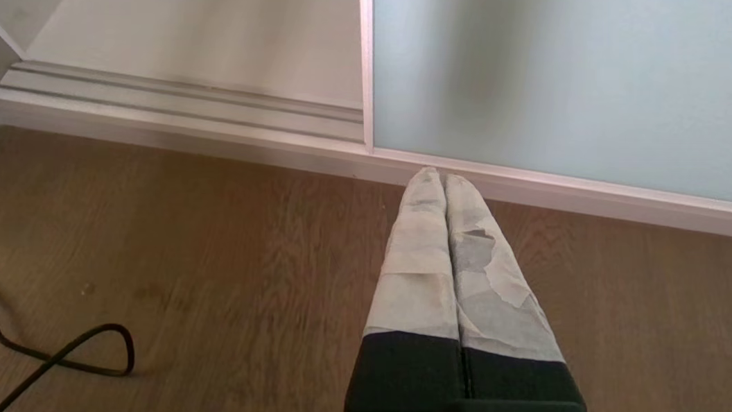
The surface at column 186, row 175 lies at roughly 83.0 centimetres from the camera.
The surface at column 507, row 76 lies at roughly 54.0 centimetres from the camera.
The surface at column 27, row 112 lies at roughly 83.5 centimetres from the camera.
The surface at column 172, row 184 lies at roughly 82.2 centimetres from the camera.
The surface at column 495, row 161 lies at roughly 71.2 centimetres from the camera.
The surface at column 20, row 389 lies at roughly 67.5 centimetres from the camera.
The surface at column 613, row 331 has a depth from the camera of 69.7 centimetres.
The surface at column 172, row 184 lies at a distance from the surface at column 507, row 76 of about 60.3 centimetres.
